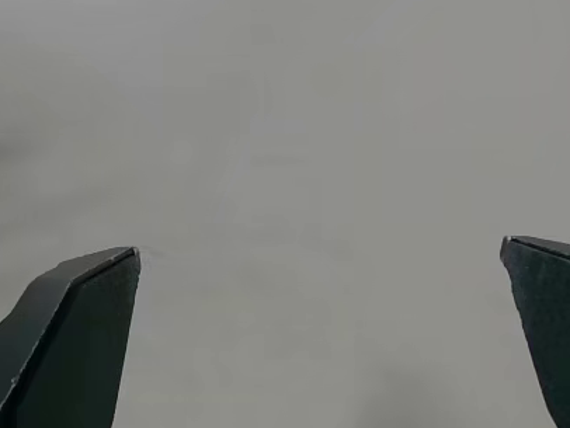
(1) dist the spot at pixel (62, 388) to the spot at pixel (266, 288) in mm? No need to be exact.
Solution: 126
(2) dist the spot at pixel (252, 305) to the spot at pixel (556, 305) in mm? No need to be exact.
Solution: 112
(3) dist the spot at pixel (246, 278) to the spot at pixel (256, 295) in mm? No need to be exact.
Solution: 9
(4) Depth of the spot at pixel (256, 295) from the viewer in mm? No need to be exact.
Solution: 190
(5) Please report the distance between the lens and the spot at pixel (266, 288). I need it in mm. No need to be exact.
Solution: 192
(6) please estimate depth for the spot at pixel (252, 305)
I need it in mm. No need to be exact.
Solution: 186
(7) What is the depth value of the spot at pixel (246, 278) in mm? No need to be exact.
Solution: 195
